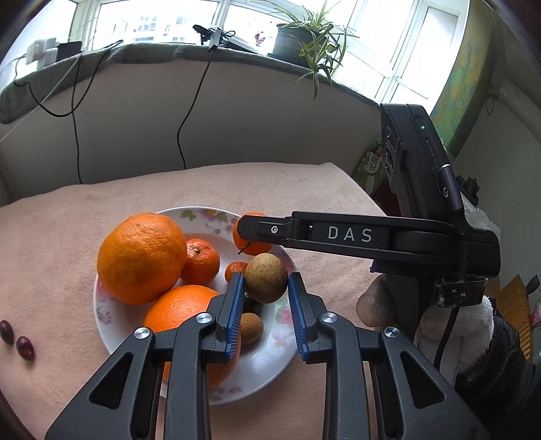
Query: How much distance separates the camera from the flowered plate near (x=270, y=352)? Reply in plain English.
Result: Around 0.135 meters.
Query: Which is the closer of the two, the surface at (x=117, y=149) or the surface at (x=122, y=286)? Reply in plain English.
Result: The surface at (x=122, y=286), by the look of it.
Query: How much distance separates the camera from the brown longan near (x=266, y=278)? Reply in plain English.
Result: 0.117 meters, roughly.
Query: How do the surface at (x=360, y=266) and the surface at (x=305, y=111) compare, which is closer to the camera? Reply in plain English.
Result: That would be the surface at (x=360, y=266).
